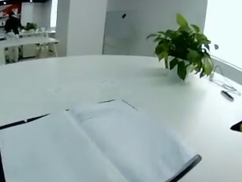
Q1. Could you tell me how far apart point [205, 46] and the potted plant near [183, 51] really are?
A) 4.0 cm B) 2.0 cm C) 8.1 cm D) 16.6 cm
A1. D

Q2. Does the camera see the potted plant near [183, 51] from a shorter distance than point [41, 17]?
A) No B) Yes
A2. B

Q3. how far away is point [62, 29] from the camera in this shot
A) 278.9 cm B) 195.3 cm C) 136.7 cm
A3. A

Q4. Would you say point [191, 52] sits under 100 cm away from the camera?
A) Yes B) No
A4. A

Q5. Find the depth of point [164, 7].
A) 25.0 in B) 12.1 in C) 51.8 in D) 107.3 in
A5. D

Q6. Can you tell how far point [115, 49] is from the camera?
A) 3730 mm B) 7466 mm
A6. A

